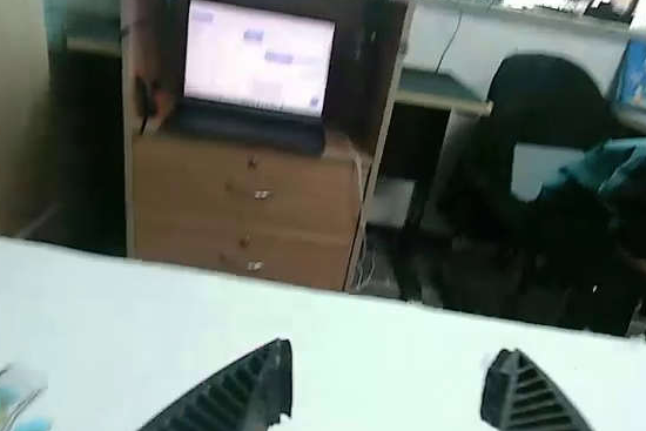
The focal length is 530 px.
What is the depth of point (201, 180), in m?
1.196
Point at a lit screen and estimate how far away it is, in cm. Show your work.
Position in the image: (257, 65)
Opposite edges: (187, 46), (327, 69)
Size in the image = sqrt((327 - 187)**2 + (69 - 46)**2) = 142 px
Physical size ~ 32.5 cm
Depth = focal length * physical size / size in the image = 530 * 32.5 / 142 = 121.3 cm
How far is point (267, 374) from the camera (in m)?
0.122
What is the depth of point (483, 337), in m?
0.385
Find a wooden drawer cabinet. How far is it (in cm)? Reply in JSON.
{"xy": [247, 211], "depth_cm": 123.8}
